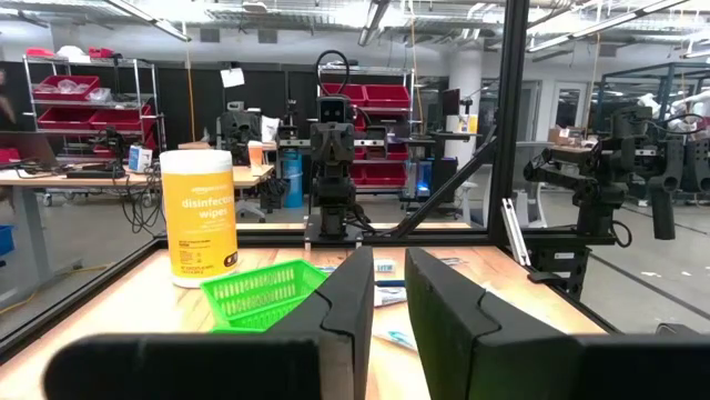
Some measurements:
camera depth of the toothpaste tube at (388,295) (meters):
0.539
range to the small green plastic basket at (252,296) from gripper tips (meters):
0.408
